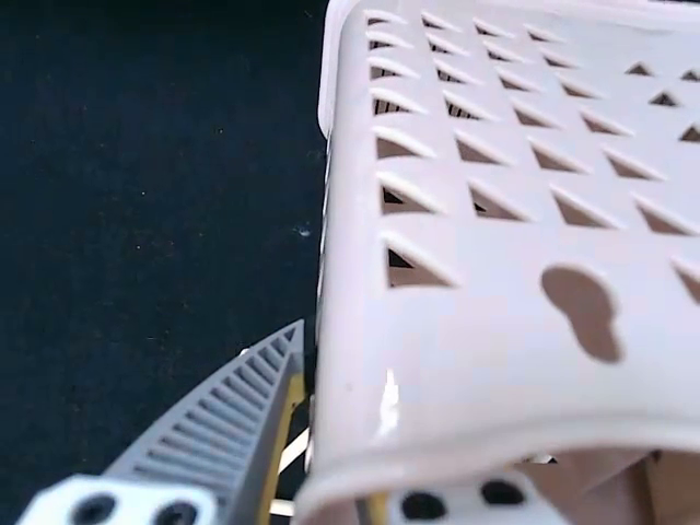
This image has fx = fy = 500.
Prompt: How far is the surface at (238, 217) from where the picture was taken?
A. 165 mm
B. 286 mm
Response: B

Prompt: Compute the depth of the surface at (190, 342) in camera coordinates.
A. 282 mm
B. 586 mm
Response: A

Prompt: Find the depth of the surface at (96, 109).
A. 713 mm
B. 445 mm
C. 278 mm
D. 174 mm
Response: C

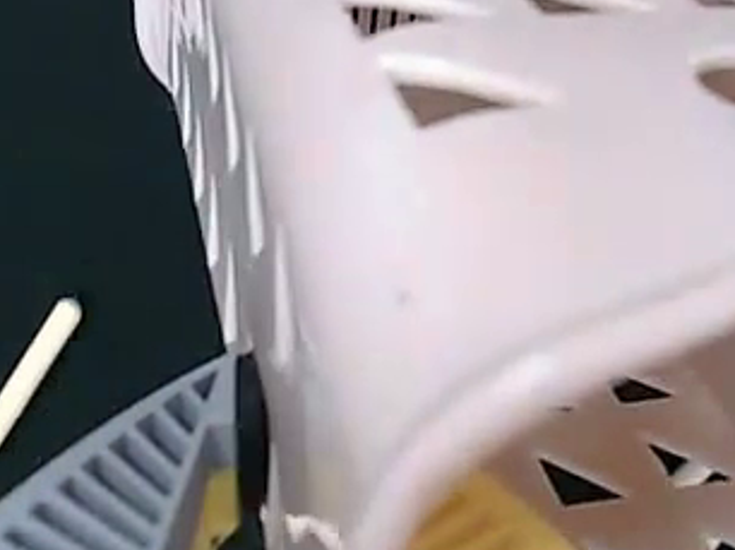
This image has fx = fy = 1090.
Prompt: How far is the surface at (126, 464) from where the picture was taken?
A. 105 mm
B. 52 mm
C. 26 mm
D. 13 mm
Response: A

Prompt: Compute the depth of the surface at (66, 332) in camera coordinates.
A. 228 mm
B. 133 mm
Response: A

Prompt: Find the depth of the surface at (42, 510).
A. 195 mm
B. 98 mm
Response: B

